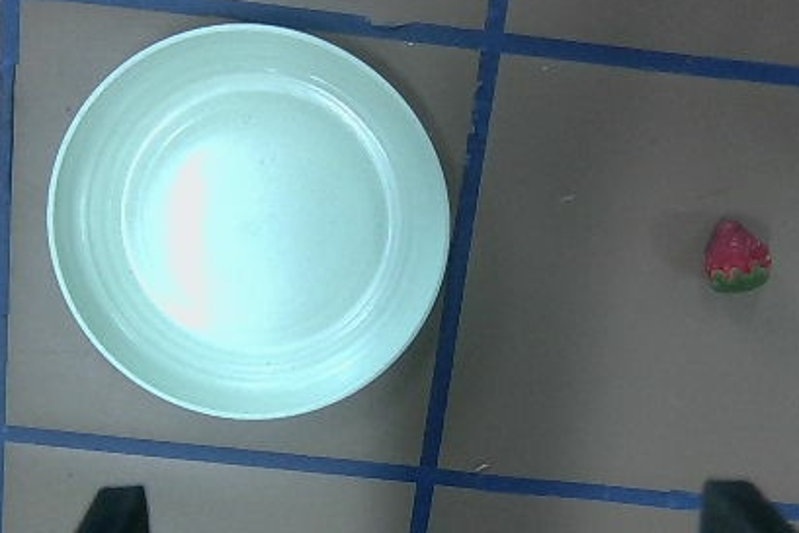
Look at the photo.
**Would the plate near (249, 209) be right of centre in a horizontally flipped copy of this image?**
yes

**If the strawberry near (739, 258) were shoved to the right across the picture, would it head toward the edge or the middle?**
the edge

